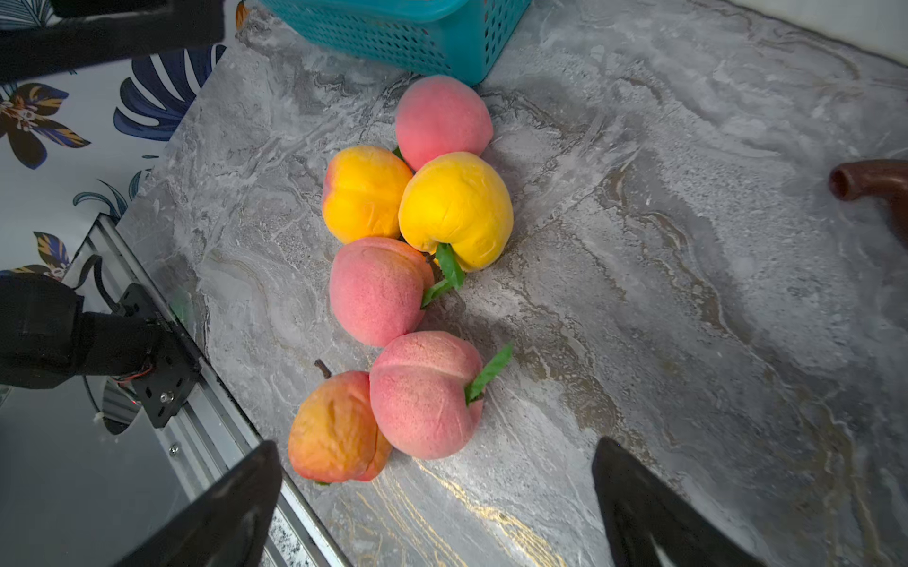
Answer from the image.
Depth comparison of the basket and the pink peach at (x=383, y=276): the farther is the basket.
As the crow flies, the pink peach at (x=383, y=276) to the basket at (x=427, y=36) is 18.8cm.
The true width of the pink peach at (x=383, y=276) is 6.7cm.
